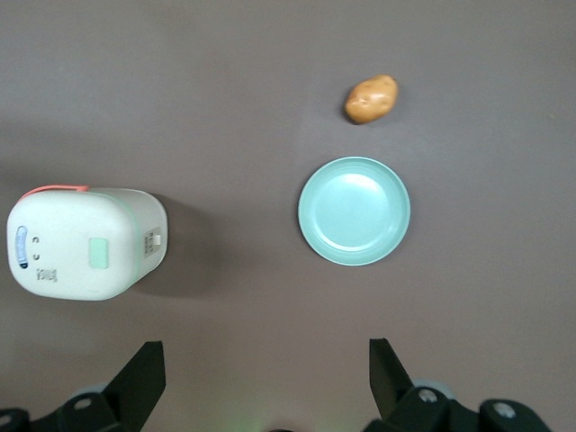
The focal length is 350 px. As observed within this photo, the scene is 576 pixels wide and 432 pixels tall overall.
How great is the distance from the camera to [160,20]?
2.037 feet

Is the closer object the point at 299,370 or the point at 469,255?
the point at 469,255

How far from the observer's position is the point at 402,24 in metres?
0.60

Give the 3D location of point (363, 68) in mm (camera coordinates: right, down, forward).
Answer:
(127, -263, 615)

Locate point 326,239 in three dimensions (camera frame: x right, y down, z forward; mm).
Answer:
(64, 43, 653)

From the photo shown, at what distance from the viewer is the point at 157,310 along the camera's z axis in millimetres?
699

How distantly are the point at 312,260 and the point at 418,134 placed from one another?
302mm

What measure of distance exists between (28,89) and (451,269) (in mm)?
871

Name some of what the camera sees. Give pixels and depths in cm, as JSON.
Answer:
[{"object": "cooker", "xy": [80, 243], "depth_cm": 49.3}]

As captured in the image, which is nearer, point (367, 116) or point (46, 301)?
point (367, 116)

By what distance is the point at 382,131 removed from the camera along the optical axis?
628 mm

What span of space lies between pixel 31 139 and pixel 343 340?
2.373 ft

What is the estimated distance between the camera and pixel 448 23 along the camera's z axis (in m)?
0.60

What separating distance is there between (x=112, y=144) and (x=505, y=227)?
75.7cm

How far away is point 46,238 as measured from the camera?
495 mm

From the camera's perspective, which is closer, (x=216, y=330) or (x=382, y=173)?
(x=382, y=173)

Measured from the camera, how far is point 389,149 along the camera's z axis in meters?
0.63

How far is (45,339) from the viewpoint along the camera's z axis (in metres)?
0.72
